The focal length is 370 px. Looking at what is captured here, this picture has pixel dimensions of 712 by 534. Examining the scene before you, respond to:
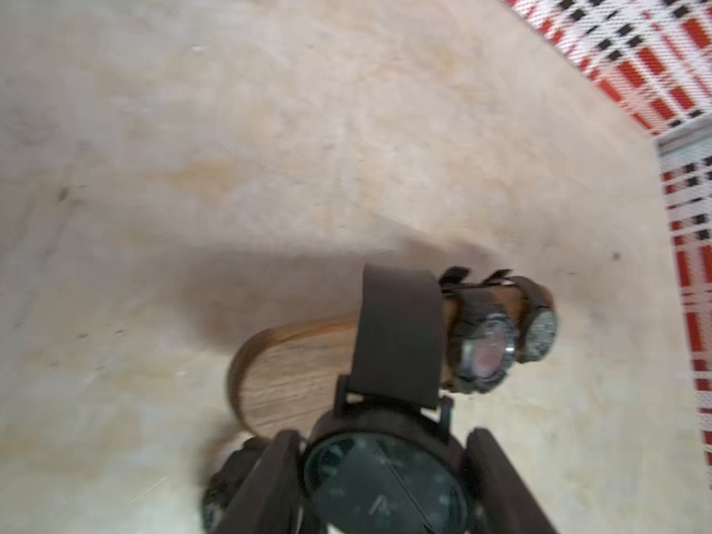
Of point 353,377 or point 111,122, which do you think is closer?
point 353,377

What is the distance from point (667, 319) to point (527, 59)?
0.451 meters

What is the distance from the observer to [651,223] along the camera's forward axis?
0.617m

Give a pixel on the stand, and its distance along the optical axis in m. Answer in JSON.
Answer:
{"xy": [293, 375], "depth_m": 0.189}

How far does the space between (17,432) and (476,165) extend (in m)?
0.418

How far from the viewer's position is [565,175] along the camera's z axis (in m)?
0.508

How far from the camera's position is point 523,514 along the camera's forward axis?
0.066m

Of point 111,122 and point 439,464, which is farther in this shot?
point 111,122

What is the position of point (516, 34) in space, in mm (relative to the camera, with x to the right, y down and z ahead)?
(240, -325, 518)

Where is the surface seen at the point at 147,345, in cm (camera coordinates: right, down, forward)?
(-12.4, 4.3, 23.7)

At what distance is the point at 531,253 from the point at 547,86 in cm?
27.3

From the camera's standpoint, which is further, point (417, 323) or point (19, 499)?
point (19, 499)

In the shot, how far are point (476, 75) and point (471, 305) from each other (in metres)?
0.334

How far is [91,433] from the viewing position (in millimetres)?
219

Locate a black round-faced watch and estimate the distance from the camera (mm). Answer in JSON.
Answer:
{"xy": [386, 490], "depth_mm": 87}

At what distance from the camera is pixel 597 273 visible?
19.70 inches

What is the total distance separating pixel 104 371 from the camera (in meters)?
0.225

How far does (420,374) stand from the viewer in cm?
9.0

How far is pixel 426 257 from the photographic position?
0.355m
